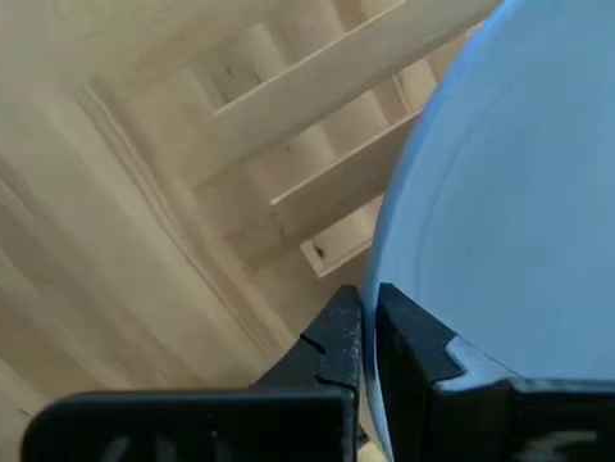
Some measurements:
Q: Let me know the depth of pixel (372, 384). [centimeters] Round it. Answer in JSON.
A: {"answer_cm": 10}
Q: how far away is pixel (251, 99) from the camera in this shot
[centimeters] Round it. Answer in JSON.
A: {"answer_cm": 27}
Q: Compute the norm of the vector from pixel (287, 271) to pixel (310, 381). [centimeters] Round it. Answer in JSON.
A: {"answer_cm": 25}
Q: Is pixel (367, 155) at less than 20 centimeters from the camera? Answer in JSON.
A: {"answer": false}
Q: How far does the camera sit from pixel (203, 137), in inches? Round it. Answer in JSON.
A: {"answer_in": 11}
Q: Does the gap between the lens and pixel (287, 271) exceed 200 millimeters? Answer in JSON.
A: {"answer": true}
